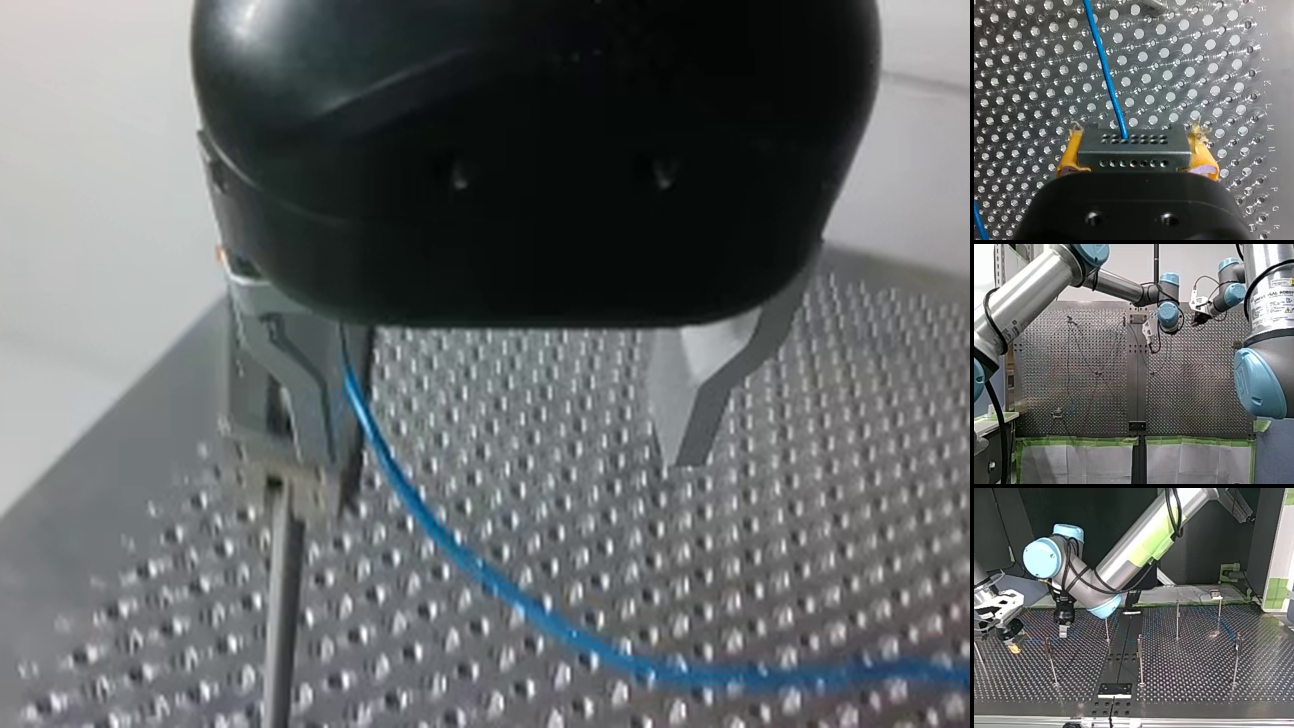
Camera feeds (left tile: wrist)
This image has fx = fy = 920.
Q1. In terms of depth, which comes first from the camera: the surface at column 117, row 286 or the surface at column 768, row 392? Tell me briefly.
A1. The surface at column 768, row 392, it seems.

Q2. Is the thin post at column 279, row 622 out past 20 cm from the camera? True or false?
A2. True.

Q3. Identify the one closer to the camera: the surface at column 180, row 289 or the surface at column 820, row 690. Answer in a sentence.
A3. The surface at column 820, row 690 is nearer.

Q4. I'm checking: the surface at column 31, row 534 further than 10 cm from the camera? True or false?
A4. True.

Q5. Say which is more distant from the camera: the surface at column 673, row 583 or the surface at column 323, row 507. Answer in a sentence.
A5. The surface at column 673, row 583 is further.

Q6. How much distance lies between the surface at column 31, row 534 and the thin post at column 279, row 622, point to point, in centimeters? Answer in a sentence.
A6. It's about 14.1 cm.

